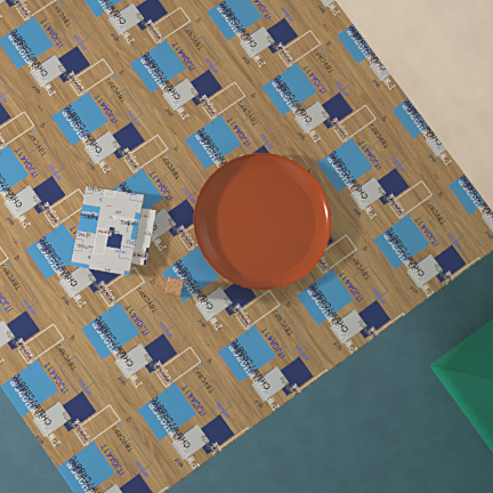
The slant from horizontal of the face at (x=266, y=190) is 0 deg.
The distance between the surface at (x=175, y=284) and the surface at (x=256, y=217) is 21.1 centimetres.
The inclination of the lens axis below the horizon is 80 deg.
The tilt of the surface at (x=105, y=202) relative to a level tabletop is 9 deg.
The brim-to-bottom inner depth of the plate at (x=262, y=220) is 1.7 centimetres.
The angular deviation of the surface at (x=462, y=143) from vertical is 0 deg.
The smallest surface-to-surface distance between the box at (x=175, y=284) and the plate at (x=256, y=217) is 5.6 centimetres.
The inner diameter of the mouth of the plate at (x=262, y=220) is 25.0 centimetres.
